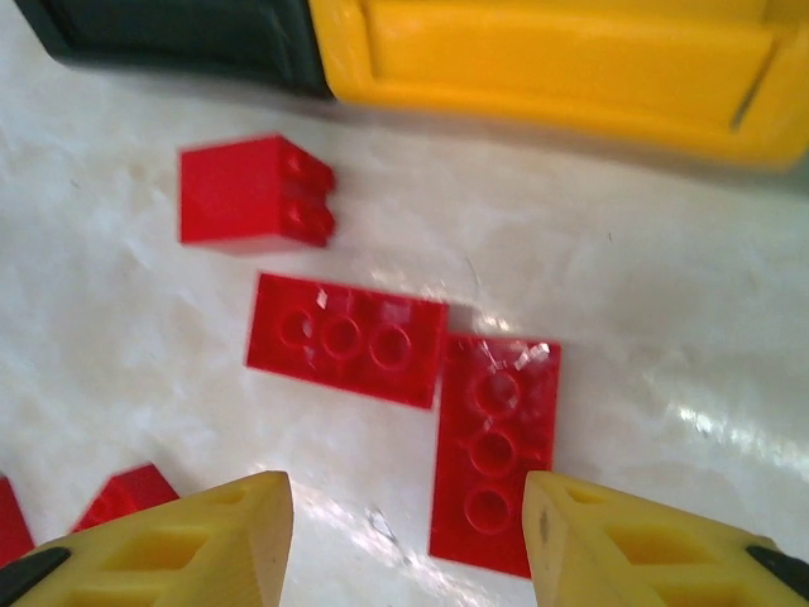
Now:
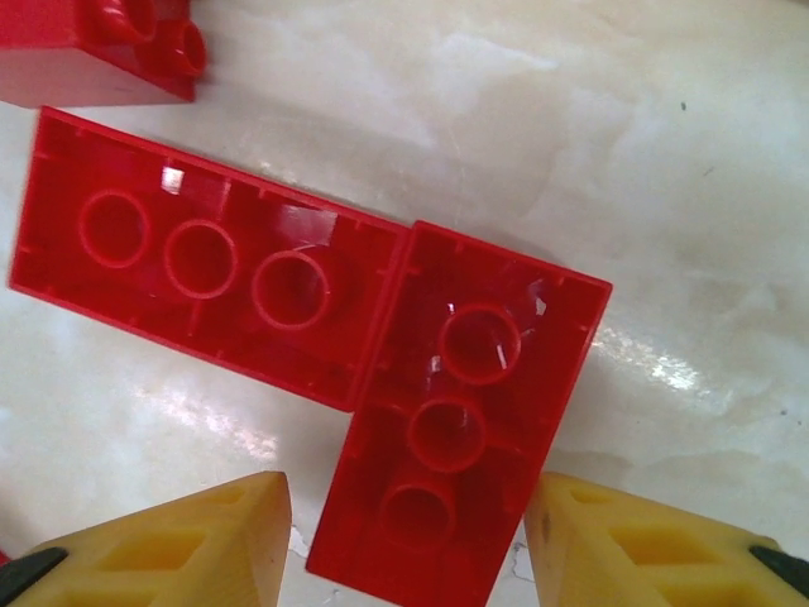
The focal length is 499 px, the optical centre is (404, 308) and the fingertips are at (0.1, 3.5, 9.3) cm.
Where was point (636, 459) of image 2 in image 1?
[606, 467]
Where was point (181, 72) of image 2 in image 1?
[321, 235]
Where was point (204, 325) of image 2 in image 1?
[345, 374]
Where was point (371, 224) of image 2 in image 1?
[430, 308]
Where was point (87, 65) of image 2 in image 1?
[278, 241]
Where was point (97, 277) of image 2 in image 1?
[289, 355]
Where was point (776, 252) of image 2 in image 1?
[683, 325]
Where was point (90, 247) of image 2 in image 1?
[284, 339]
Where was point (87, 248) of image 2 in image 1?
[283, 340]
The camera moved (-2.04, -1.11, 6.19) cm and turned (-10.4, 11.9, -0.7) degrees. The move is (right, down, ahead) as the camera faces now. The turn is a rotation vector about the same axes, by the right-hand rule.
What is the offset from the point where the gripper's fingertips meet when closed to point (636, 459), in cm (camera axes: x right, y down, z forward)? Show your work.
Same point in image 1: (606, 467)
Lens distortion: small
Corrected for the turn = (606, 467) rotated by (10.4, -11.9, 0.7) degrees = (487, 367)
Parallax in x = 487 − 636 = -149 px
Pixels from centre = 487 − 404 = 83 px
Depth = (focal length × move right − pixels from centre × move ahead) / parallax = (499 × (-2.04) − 83 × 6.19) / (-149) = (-1017.96 − 513.77) / (-149) = -1531.73 / (-149) = 10.3 cm
Right of the camera = (x − centre x) × depth / focal length = (636 − 404) × 10.3 / 499 = 4.8 cm
Down from the camera = (y − centre y) × depth / focal length = (459 − 308) × 10.3 / 499 = 3.1 cm
From the fingertips = (right, down, depth) − fingertips = (4.8, 3.1, 10.3) − (0.1, 3.5, 9.3) = (4.7, -0.4, 1.0) cm
Between the fingers? maybe
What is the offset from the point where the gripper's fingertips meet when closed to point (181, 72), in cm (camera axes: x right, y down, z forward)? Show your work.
Same point in image 1: (321, 235)
Lens distortion: small
Corrected for the turn = (321, 235) rotated by (10.4, -11.9, 0.7) degrees = (204, 129)
Parallax in y = 129 − 72 = 57 px
Pixels from centre = 129 − 308 = -179 px
Depth = (focal length × move down − pixels from centre × move ahead) / parallax = (499 × (-1.11) − (-179) × 6.19) / 57 = (-553.89 − (-1108.01)) / 57 = 554.12 / 57 = 9.7 cm
Right of the camera = (x − centre x) × depth / focal length = (181 − 404) × 9.7 / 499 = -4.3 cm
Down from the camera = (y − centre y) × depth / focal length = (72 − 308) × 9.7 / 499 = -4.6 cm
From the fingertips = (right, down, depth) − fingertips = (-4.3, -4.6, 9.7) − (0.1, 3.5, 9.3) = (-4.4, -8.1, 0.4) cm
Between the fingers? no
